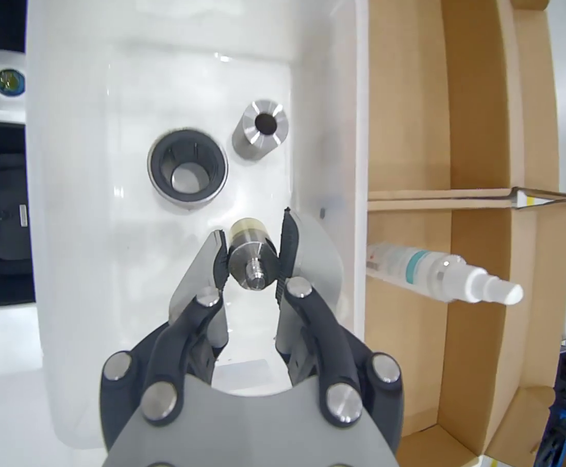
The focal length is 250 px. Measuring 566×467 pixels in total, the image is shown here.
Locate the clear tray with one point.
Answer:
[333,124]

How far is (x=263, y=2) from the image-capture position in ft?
0.548

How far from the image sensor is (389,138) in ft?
0.935

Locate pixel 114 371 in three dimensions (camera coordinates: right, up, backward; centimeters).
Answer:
(-4.7, -3.9, -6.3)

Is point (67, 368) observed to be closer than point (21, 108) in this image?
Yes

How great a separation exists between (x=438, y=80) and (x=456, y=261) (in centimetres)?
24.3

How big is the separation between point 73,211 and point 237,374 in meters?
0.207

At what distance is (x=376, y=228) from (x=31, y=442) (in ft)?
2.271

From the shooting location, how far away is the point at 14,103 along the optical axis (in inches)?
12.82

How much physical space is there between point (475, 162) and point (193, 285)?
0.344 metres

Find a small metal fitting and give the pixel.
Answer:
[250, 273]

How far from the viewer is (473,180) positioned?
11.61 inches

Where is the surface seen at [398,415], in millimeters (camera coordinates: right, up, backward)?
(29, -46, -62)

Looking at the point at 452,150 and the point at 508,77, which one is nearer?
the point at 508,77

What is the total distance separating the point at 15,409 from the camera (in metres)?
0.361

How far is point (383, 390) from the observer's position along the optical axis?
6.6 centimetres

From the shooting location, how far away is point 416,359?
329 millimetres

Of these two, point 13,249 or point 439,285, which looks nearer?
point 439,285

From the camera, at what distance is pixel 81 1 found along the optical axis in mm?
138
